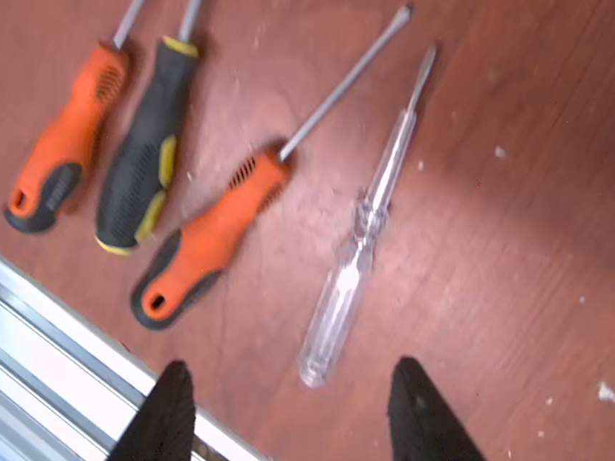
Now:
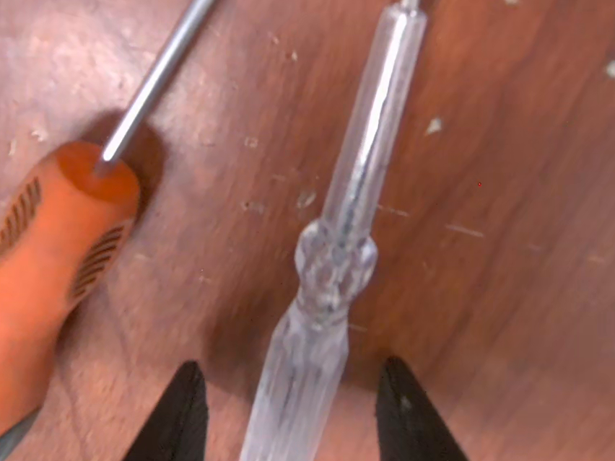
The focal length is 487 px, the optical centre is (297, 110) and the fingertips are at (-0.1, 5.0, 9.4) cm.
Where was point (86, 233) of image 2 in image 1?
[269, 182]
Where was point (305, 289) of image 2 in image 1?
[354, 231]
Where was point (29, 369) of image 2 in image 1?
[231, 242]
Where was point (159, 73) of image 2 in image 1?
[307, 126]
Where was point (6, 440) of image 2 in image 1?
[214, 275]
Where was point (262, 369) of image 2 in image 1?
[332, 263]
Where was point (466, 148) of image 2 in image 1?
[434, 177]
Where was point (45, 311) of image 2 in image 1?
[245, 215]
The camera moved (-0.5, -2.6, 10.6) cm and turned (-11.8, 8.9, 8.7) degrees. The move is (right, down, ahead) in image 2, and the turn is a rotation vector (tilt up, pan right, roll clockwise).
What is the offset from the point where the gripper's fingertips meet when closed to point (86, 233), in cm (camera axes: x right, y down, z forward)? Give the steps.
Match in image 1: (269, 182)
Lens distortion: small
Corrected for the turn = (269, 182) rotated by (11.8, -8.9, -8.7) degrees = (196, 91)
Disparity in y = 91 - 233 = -142 px
Pixels from centre = 91 - 110 = -19 px
Depth = (focal length * move down - pixels from centre * move ahead) / disparity = (487 * (-2.6) - (-19) * 10.6) / (-142) = (-1266.2 - (-201.4)) / (-142) = -1064.8 / (-142) = 7.5 cm
Right of the camera = (x - centre x) * depth / focal length = (86 - 297) * 7.5 / 487 = -3.2 cm
Down from the camera = (y - centre y) * depth / focal length = (233 - 110) * 7.5 / 487 = 1.9 cm
From the fingertips = (right, down, depth) - fingertips = (-3.2, 1.9, 7.5) - (-0.1, 5.0, 9.4) = (-3.1, -3.1, -1.9) cm
If I closed now, would that point be between the fingertips? no
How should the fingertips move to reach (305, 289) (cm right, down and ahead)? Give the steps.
Match in image 1: (354, 231)
Lens distortion: small
Corrected for the turn = (354, 231) rotated by (11.8, -8.9, -8.7) degrees = (287, 124)
Disparity in y = 124 - 289 = -165 px
Pixels from centre = 124 - 110 = 14 px
Depth = (focal length * move down - pixels from centre * move ahead) / disparity = (487 * (-2.6) - 14 * 10.6) / (-165) = (-1266.2 - 148.4) / (-165) = -1414.6 / (-165) = 8.6 cm
Right of the camera ≈ 0.2 cm
Down from the camera ≈ 3.0 cm
From the fingertips = (right, down, depth) - fingertips = (0.2, 3.0, 8.6) - (-0.1, 5.0, 9.4) = (0.3, -2.0, -0.8) cm
If I closed now, would that point be between the fingertips? no
